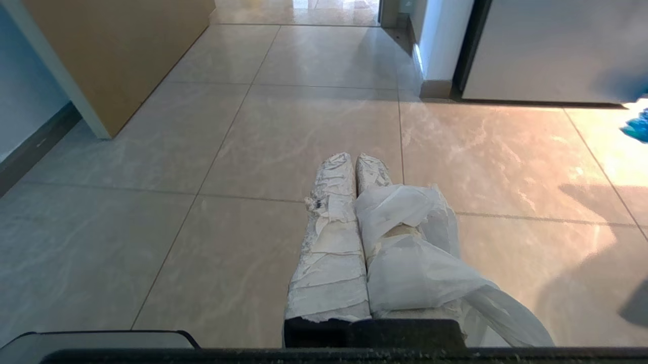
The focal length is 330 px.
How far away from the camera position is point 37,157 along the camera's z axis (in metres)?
1.108

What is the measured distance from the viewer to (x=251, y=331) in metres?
0.715

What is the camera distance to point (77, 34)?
998 mm

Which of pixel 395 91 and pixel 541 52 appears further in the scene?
pixel 395 91

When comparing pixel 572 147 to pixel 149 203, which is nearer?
pixel 149 203

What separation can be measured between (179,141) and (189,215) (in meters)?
0.350

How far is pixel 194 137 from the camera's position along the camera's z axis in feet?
3.855

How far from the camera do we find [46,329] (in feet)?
2.395

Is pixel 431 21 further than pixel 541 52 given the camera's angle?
Yes

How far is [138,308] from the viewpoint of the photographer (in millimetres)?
757

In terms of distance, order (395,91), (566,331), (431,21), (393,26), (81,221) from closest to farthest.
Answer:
(566,331), (81,221), (431,21), (395,91), (393,26)

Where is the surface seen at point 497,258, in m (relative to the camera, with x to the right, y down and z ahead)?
(0.438, 0.189, 0.819)

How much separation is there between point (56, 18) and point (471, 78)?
52.60 inches

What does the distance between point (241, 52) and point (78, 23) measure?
2.358 ft

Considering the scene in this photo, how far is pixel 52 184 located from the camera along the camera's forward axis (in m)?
1.035

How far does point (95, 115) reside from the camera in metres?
1.090

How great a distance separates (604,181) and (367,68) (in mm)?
974

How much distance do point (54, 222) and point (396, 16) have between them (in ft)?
5.653

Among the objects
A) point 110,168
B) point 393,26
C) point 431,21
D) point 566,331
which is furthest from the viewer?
point 393,26

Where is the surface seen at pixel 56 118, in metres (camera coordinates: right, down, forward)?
(-0.973, -0.239, 1.181)

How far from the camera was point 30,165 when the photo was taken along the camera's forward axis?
108.5 cm

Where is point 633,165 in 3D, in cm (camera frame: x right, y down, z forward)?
(98.8, -5.8, 103.2)

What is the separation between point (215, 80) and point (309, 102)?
45.8cm
